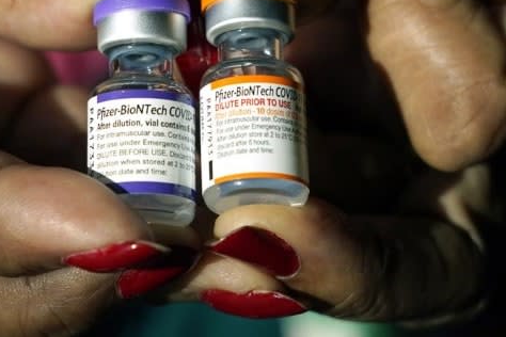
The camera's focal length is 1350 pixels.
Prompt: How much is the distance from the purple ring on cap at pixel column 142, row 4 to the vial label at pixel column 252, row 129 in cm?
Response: 2.7 centimetres.

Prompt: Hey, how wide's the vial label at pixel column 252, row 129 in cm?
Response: 1.7 centimetres.

